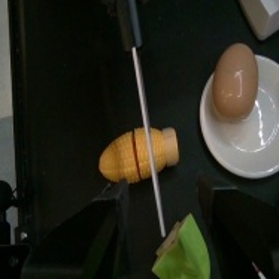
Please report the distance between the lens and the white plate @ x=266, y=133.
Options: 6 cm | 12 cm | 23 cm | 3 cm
23 cm
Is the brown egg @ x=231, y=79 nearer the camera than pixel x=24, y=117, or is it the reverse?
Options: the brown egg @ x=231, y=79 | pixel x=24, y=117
the brown egg @ x=231, y=79
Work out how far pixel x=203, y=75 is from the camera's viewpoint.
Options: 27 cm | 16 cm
27 cm
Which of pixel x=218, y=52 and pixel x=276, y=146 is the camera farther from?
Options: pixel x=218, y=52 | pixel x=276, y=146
pixel x=218, y=52
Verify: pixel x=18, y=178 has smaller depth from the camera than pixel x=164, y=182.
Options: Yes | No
No
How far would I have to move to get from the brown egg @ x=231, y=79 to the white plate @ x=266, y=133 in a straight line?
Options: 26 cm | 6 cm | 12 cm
6 cm
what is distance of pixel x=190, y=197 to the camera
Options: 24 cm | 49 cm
24 cm
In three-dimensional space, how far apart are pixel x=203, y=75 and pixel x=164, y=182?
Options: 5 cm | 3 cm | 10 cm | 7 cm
10 cm
